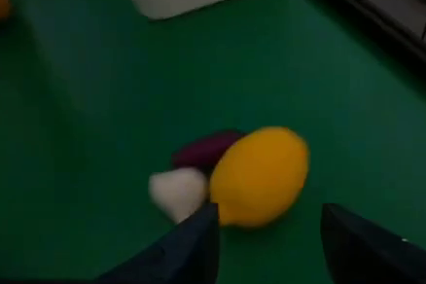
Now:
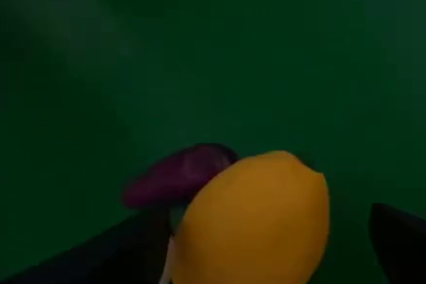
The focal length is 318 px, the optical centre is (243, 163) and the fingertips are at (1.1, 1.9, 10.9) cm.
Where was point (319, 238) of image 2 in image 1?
[300, 178]
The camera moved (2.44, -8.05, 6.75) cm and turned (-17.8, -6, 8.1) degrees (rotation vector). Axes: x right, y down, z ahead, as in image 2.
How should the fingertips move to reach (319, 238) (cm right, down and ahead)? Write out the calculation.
In image 1: (300, 178)
Lens distortion: small
With the camera's turn undone = (300, 178) rotated by (17.8, 6, -8.1) degrees = (333, 65)
Disparity in y = 65 - 238 = -173 px
Pixels from centre = 65 - 163 = -98 px
Depth = (focal length * move down - pixels from centre * move ahead) / disparity = (318 * (-8.05) - (-98) * 6.75) / (-173) = (-2559.9 - (-661.5)) / (-173) = -1898.4 / (-173) = 11.0 cm
Right of the camera = (x - centre x) * depth / focal length = (319 - 243) * 11.0 / 318 = 2.6 cm
Down from the camera = (y - centre y) * depth / focal length = (238 - 163) * 11.0 / 318 = 2.6 cm
From the fingertips = (right, down, depth) - fingertips = (2.6, 2.6, 11.0) - (1.1, 1.9, 10.9) = (1.5, 0.7, 0.1) cm
Between the fingers? yes
